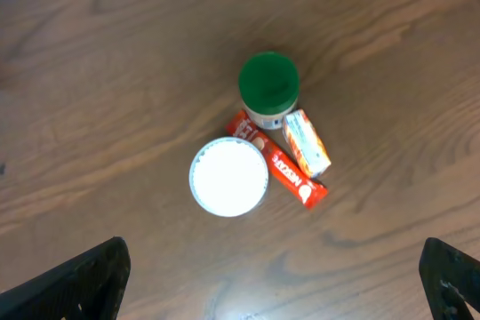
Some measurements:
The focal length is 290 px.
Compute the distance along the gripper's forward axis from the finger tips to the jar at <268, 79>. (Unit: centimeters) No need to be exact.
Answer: about 24 cm
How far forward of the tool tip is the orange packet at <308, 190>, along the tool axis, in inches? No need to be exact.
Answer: about 9 in
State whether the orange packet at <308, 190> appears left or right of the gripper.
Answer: right
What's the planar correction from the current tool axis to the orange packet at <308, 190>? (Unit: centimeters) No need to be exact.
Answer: right 4 cm / down 11 cm
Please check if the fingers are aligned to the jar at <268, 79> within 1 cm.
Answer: nope
